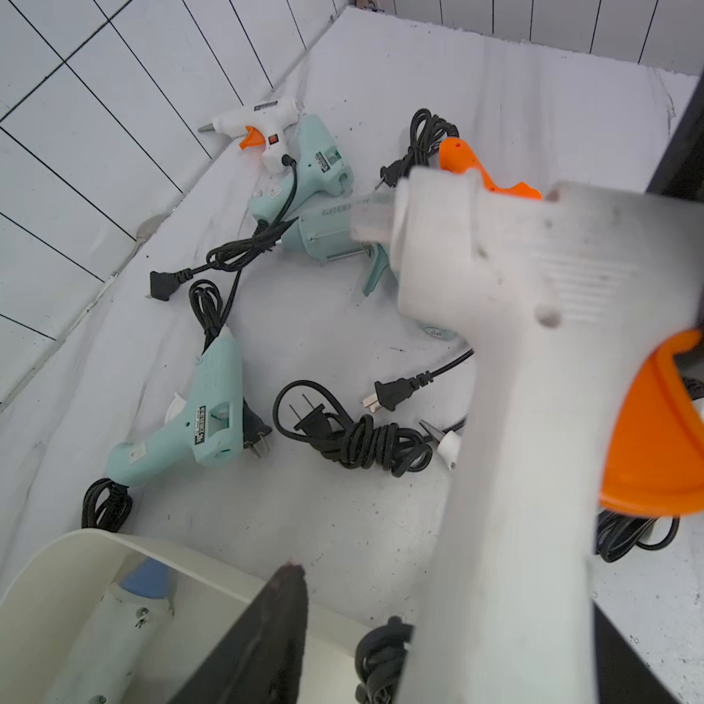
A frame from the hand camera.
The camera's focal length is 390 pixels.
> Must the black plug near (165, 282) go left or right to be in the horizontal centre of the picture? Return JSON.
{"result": "right"}
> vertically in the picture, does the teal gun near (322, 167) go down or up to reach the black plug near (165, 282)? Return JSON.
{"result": "down"}
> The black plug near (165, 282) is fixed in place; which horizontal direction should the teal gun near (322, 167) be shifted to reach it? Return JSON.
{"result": "left"}
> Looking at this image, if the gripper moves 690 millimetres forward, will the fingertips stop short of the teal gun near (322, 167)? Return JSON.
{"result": false}
